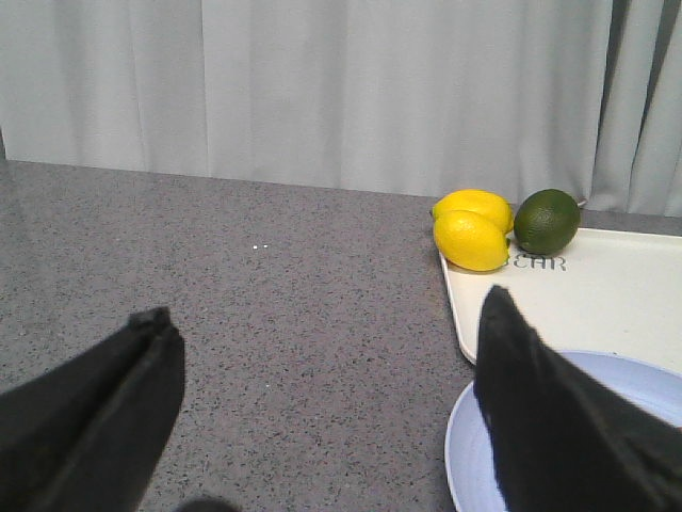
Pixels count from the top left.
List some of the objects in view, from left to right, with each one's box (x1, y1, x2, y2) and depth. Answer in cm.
1. yellow lemon: [432, 189, 514, 234]; 57.6 cm
2. yellow lemon: [433, 210, 508, 271]; 53.1 cm
3. white cutting board: [441, 228, 682, 372]; 54.2 cm
4. light blue plate: [444, 351, 682, 512]; 34.0 cm

